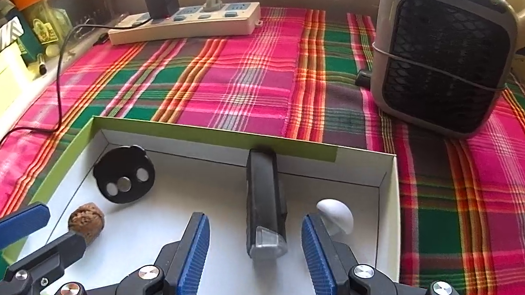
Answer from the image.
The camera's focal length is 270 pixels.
the black bar breadth (inches):
0.9
distance from camera to the grey heater (inches):
6.1
measured distance the brown walnut located at (88, 218) to the black bar located at (265, 199) (inches):
4.8
the grey heater located at (444, 55) ↔ the black disc located at (123, 172) distance (inches):
9.9
